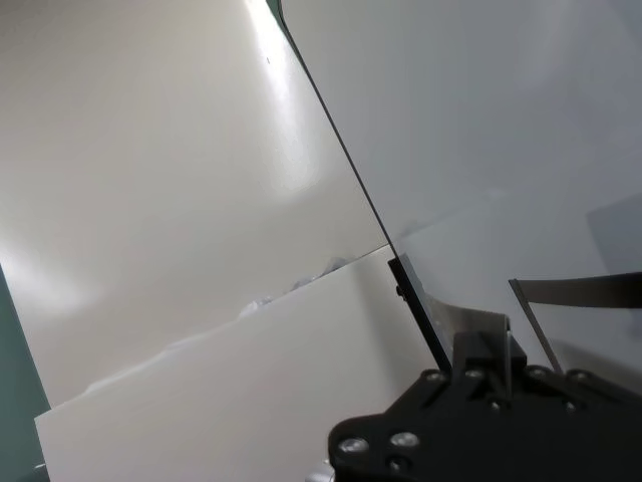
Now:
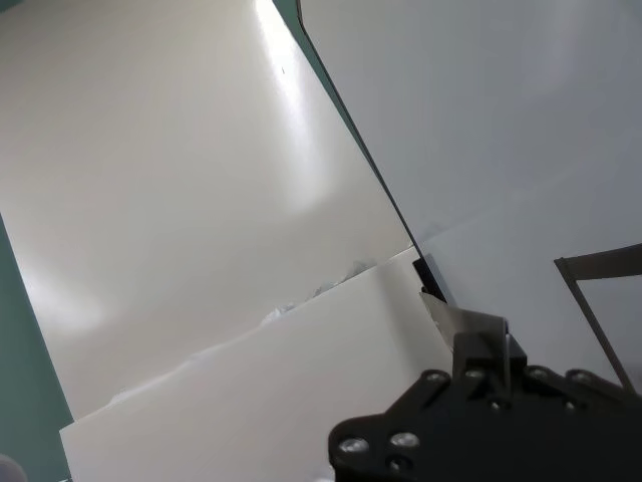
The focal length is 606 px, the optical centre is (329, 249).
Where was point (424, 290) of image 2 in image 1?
[399, 289]
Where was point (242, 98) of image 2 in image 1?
[226, 87]
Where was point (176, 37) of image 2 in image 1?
[161, 22]
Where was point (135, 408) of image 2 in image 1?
[111, 396]
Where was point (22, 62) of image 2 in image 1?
[5, 43]
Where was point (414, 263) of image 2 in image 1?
[389, 262]
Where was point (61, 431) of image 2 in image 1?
[36, 419]
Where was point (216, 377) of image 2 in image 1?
[192, 367]
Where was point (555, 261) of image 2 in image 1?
[509, 281]
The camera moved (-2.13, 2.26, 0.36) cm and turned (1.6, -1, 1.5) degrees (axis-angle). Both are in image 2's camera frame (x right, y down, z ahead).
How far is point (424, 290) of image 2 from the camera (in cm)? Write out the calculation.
Same point in image 1: (399, 289)
Lens distortion: small
Corrected for the turn = (399, 289) rotated by (-1.6, 1, -1.5) degrees = (411, 304)
Shift in y = 304 - 290 = 14 px
Pixels from centre = 304 - 249 = 55 px
Depth = (focal length · move down - pixels from centre · move ahead) / shift = (606 · 2.26 - 55 · 0.36) / 14 = (1369.56 - 19.8) / 14 = 1349.76 / 14 = 96.4 cm
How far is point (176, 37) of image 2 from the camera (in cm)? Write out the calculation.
Same point in image 1: (161, 22)
Lens distortion: small
Corrected for the turn = (161, 22) rotated by (-1.6, 1, -1.5) degrees = (168, 46)
Shift in y = 46 - 37 = 9 px, too small to triangulate
Depth ≈ 161.5 cm
